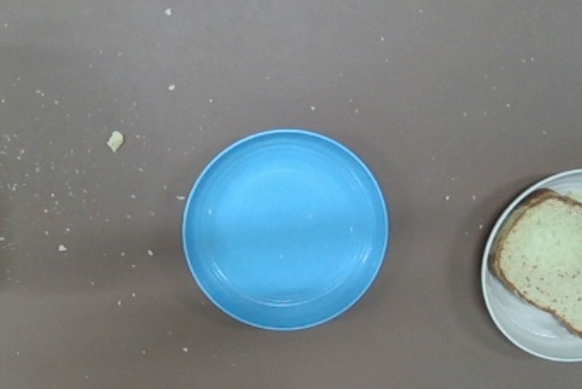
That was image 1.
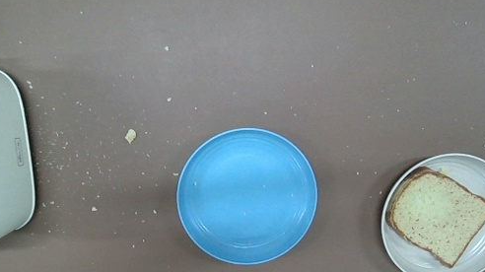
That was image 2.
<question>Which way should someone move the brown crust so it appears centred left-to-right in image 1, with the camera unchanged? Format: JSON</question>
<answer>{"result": "left"}</answer>
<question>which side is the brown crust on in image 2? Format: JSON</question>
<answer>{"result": "right"}</answer>
